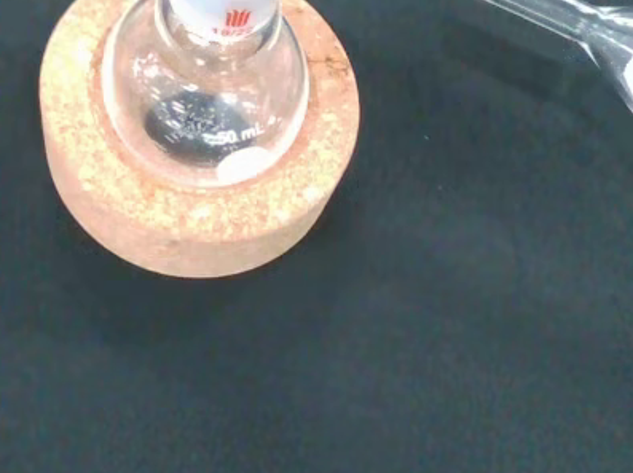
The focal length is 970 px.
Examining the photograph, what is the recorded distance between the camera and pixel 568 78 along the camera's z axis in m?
0.30

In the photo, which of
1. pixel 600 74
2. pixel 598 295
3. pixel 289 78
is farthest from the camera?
pixel 600 74

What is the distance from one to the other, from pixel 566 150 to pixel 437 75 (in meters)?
0.04

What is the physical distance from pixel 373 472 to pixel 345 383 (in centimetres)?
2.4

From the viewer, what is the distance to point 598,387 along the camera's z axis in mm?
270

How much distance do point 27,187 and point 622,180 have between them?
0.17 metres

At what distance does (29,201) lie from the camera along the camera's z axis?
0.831 feet

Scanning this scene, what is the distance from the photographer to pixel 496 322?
0.886 ft

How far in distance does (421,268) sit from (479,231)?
0.070 ft

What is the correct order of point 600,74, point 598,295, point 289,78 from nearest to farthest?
1. point 289,78
2. point 598,295
3. point 600,74

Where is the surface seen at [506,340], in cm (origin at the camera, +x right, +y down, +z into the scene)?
(5.2, 2.9, 26.9)

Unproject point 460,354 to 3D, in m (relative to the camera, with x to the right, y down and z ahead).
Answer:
(0.039, 0.032, 0.264)

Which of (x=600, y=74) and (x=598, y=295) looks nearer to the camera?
(x=598, y=295)

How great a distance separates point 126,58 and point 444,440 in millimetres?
126

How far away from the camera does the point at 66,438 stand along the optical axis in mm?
234

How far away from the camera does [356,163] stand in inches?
10.95

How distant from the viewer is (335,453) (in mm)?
247

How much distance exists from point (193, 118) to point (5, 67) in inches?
2.66

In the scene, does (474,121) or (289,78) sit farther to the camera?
(474,121)

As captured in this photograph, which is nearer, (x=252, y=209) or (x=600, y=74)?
(x=252, y=209)

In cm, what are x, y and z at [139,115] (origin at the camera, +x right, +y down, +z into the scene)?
(-4.2, -2.9, 23.1)

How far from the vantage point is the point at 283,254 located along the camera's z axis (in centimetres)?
26.3

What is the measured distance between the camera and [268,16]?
20.8cm
